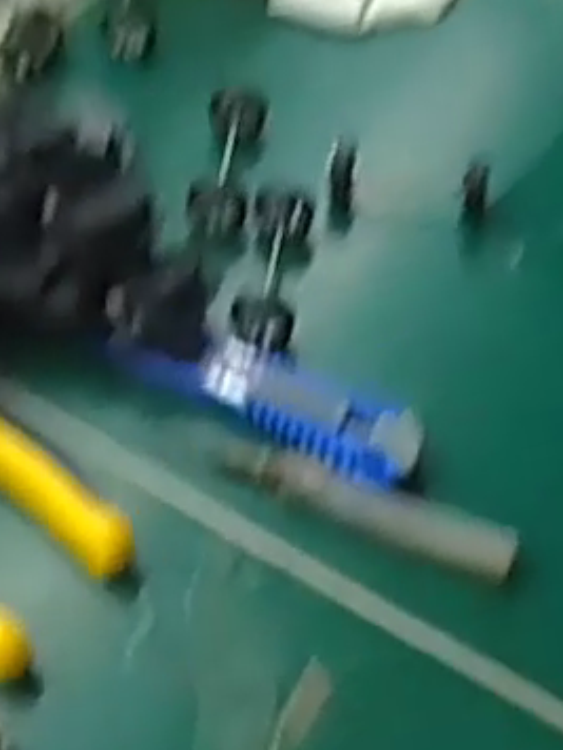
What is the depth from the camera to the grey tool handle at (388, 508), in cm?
37.7
